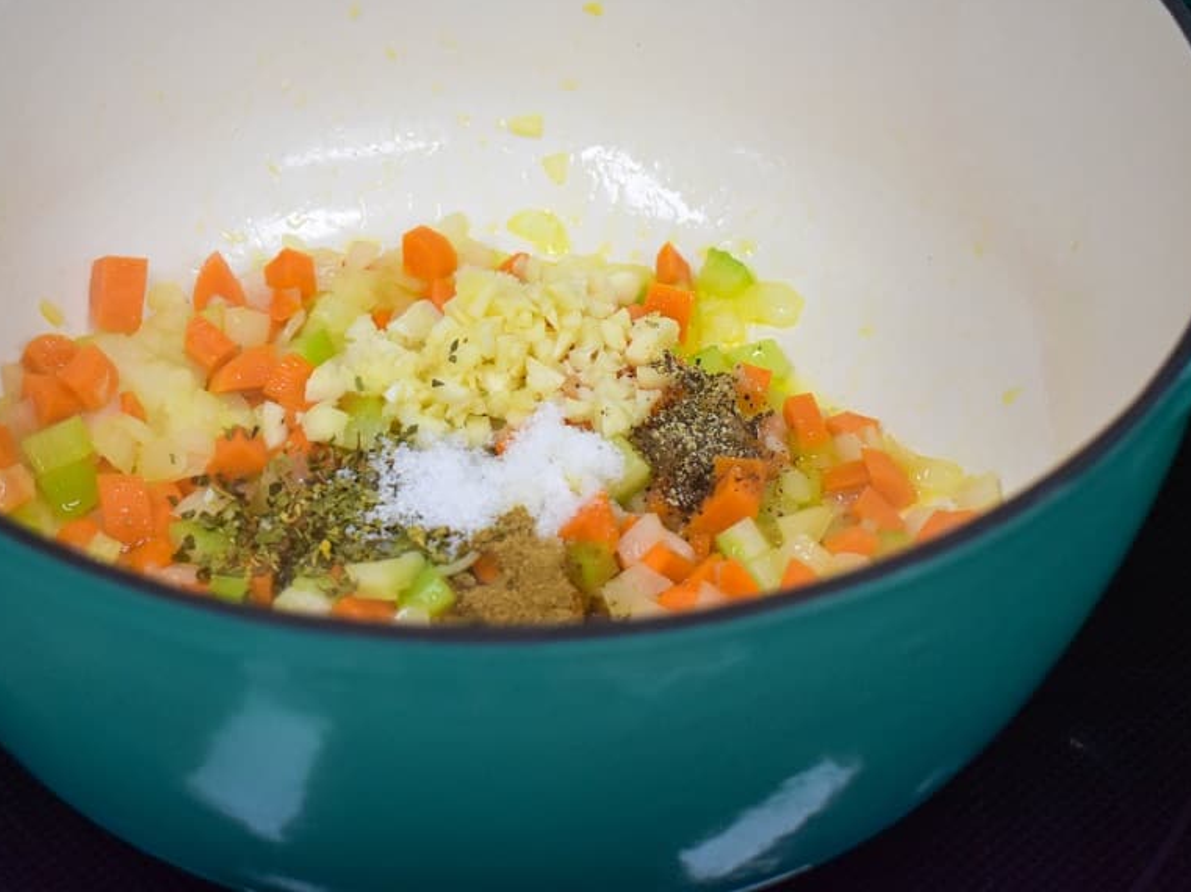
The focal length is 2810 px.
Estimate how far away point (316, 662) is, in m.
0.424
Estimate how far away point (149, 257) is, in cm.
62.5
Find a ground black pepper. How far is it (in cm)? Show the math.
Location: (692, 434)
Edges: (673, 507), (711, 373)
Apparent size = sqrt((711 - 673)^2 + (507 - 373)^2) = 139 px
True size ≈ 2.9 cm
Distance from the camera = focal length * true size / apparent size = 2810 * 2.9 / 139 = 58.6 cm
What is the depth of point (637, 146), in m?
0.644
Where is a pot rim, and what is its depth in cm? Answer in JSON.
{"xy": [509, 637], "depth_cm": 41.9}
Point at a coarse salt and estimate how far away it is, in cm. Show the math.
Location: (498, 478)
Edges: (379, 495), (623, 459)
Apparent size = sqrt((623 - 379)^2 + (495 - 459)^2) = 247 px
True size ≈ 5.0 cm
Distance from the camera = focal length * true size / apparent size = 2810 * 5.0 / 247 = 56.9 cm
